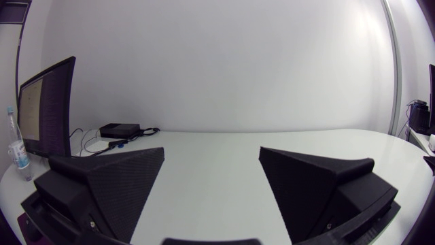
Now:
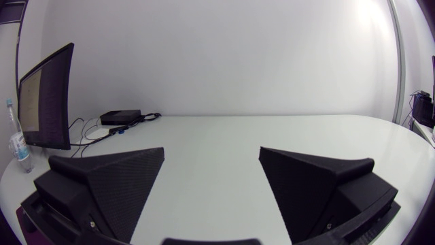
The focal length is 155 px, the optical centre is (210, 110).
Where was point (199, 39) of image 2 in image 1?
[199, 55]
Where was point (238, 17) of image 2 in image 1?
[237, 33]
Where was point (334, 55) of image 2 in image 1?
[332, 69]
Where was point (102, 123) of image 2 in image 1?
[102, 135]
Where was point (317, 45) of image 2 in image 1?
[316, 60]
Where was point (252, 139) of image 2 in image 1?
[250, 156]
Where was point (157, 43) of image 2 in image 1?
[157, 57]
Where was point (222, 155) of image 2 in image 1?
[221, 173]
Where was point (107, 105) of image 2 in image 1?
[106, 118]
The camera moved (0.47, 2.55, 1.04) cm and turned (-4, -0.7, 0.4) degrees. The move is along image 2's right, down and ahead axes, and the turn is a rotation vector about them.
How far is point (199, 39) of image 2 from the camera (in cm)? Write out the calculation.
Match in image 1: (199, 55)
Lens distortion: too large to triangulate
Depth ≈ 71.6 cm
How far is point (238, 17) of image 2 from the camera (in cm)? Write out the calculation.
Match in image 1: (237, 33)
Lens distortion: too large to triangulate
Depth ≈ 65.6 cm
